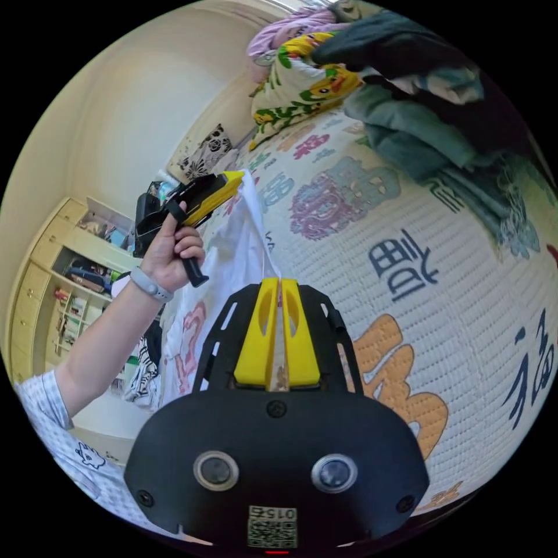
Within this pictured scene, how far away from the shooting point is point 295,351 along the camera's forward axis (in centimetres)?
7.0

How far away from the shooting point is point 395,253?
158 millimetres

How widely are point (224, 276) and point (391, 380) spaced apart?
398 mm

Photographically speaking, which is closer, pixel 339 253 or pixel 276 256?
pixel 339 253

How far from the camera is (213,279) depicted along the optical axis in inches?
17.42

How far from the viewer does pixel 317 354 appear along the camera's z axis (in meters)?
0.068

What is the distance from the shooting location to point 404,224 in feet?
0.519

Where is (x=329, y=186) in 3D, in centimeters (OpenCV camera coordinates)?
(9.0, -18.2, 26.6)

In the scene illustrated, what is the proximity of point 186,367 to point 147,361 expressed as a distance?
546mm

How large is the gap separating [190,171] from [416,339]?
2121mm

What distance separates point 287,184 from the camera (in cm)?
37.2

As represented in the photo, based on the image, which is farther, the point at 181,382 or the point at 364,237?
the point at 181,382

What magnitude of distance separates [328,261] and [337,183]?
0.542 feet

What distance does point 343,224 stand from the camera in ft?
0.718

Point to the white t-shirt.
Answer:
(232, 256)

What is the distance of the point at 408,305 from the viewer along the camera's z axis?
133 mm

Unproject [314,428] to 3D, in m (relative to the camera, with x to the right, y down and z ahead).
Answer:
(0.010, 0.045, 0.039)

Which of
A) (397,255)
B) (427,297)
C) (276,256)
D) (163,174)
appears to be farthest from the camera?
(163,174)
